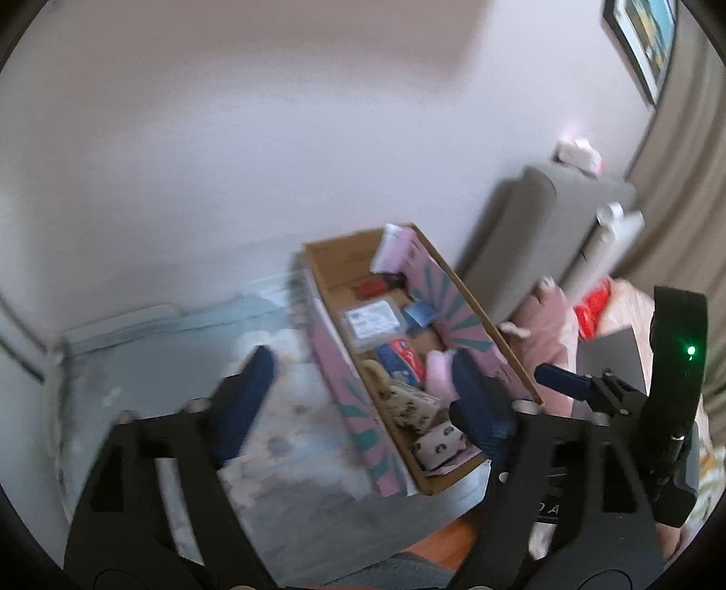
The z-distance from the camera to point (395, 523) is 24.0 cm.
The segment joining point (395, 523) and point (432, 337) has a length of 27.0 cm.
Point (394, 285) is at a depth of 45.0 cm.
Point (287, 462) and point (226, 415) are 25.6 cm apart.
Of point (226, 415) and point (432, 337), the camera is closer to point (226, 415).
